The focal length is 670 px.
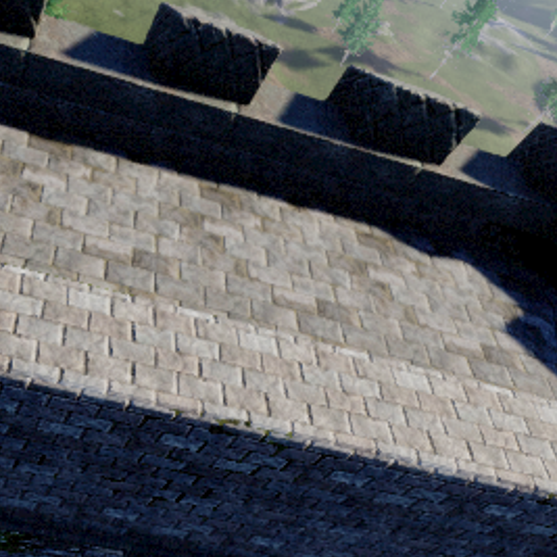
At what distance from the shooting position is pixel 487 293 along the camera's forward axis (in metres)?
10.2

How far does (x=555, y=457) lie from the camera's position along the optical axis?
7043mm

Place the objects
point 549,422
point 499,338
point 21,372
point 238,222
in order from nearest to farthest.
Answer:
point 21,372
point 549,422
point 238,222
point 499,338

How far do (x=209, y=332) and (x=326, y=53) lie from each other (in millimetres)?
78744

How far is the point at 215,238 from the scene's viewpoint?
26.9 feet

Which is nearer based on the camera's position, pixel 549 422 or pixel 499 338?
pixel 549 422

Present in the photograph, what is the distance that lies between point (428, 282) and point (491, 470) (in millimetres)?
3500

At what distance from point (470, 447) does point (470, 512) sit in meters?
0.70

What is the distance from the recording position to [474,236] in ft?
35.0

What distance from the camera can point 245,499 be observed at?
6495 mm

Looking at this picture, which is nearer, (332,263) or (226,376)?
(226,376)

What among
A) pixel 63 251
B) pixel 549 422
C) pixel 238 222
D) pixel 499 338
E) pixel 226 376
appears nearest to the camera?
pixel 226 376

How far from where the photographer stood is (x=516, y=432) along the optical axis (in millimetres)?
6991

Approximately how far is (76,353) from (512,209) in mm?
7187

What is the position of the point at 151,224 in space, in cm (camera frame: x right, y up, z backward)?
(-150, 64, -778)

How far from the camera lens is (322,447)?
5833 millimetres

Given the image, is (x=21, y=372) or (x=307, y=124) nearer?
(x=21, y=372)

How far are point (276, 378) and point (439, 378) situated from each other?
1.77 metres

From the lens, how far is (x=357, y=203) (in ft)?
32.0

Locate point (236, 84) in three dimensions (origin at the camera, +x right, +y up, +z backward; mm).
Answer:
(-507, 2407, -8101)

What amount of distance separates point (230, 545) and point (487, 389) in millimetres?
2913

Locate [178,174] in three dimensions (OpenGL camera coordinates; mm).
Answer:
(-1308, 1366, -8598)

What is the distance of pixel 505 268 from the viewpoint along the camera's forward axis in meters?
10.8
